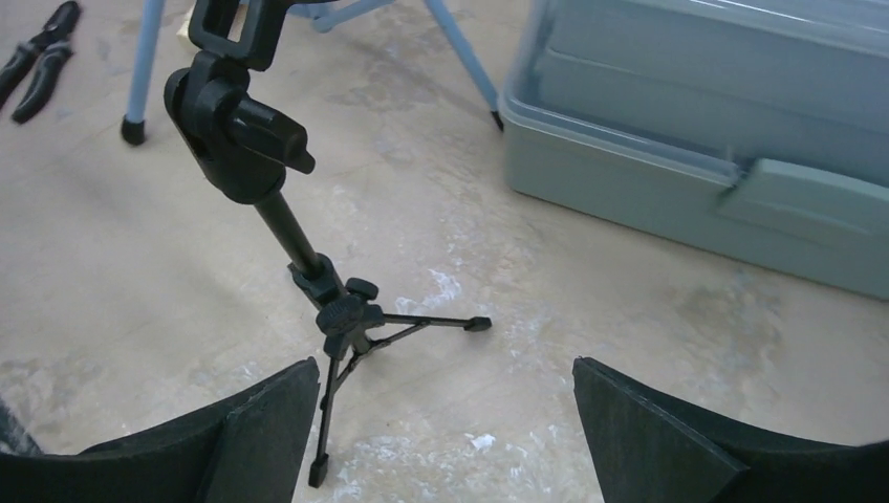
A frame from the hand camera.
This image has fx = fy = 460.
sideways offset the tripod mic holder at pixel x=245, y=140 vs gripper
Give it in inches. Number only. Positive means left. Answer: 2.0
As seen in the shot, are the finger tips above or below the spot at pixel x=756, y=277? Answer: below
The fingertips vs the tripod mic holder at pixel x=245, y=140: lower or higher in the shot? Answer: lower
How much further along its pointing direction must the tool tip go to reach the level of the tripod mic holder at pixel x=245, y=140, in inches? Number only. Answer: 0.9
